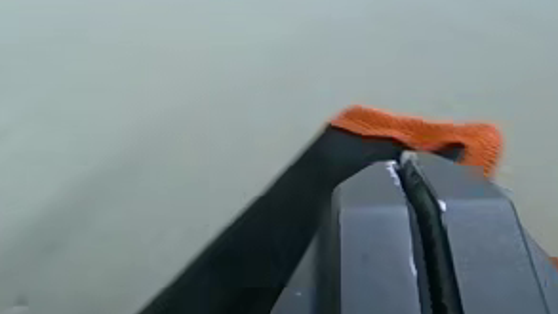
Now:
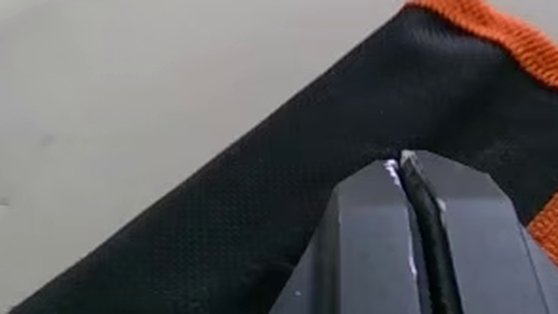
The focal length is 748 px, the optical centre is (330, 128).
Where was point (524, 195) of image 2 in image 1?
hidden
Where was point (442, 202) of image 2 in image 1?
on the gripper
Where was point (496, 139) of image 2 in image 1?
hidden
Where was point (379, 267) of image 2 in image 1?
on the gripper
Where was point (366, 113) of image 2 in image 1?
[271, 195]
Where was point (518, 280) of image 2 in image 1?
on the gripper
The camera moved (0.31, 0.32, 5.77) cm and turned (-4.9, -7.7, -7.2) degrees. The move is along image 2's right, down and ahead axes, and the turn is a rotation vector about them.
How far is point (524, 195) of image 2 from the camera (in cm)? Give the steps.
In image 1: hidden, so can't triangulate
Estimated depth ≈ 11.2 cm
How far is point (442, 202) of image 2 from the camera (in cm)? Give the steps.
In image 1: it moves with the camera, so can't triangulate
Estimated depth ≈ 7.7 cm
